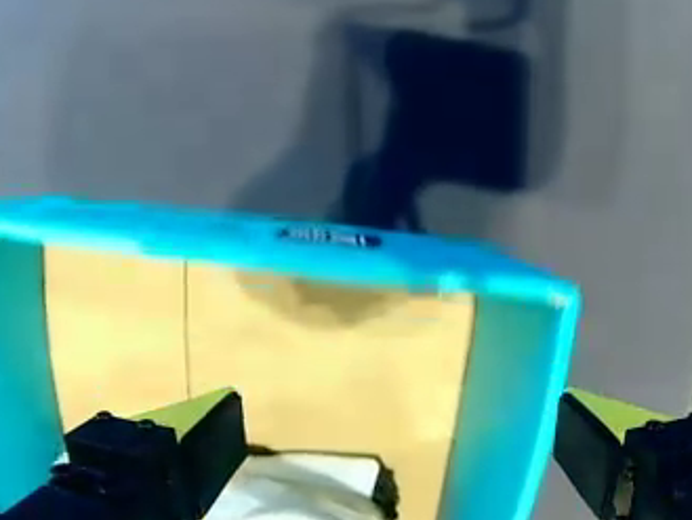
Q1. If you stretched a string from the spot at pixel 497,3 straight to the spot at pixel 34,373, how long would it be?
a) 48.6 centimeters b) 140.0 centimeters c) 69.2 centimeters d) 98.4 centimeters
A1. a) 48.6 centimeters

Q2. Looking at this photo, would you say the spot at pixel 684,373 is nearer to the camera than the spot at pixel 621,493?
a) No b) Yes
A2. a) No

Q3. Find the distance between the spot at pixel 474,238 and the spot at pixel 684,373.
a) 25.4 centimeters b) 13.0 centimeters
A3. a) 25.4 centimeters

Q4. distance from camera to the spot at pixel 474,104?
a) 103.6 centimeters b) 195.4 centimeters c) 29.1 centimeters d) 54.9 centimeters
A4. c) 29.1 centimeters

Q5. Find the depth of the spot at pixel 474,238.
a) 30.6 centimeters b) 18.3 centimeters
A5. a) 30.6 centimeters

Q6. Give me the depth of the spot at pixel 34,373.
a) 10.0 centimeters b) 14.6 centimeters c) 31.2 centimeters d) 21.3 centimeters
A6. c) 31.2 centimeters

Q7. Distance between the spot at pixel 621,493 and the spot at pixel 608,337 please
a) 41.9 centimeters b) 20.3 centimeters c) 60.1 centimeters d) 29.2 centimeters
A7. d) 29.2 centimeters

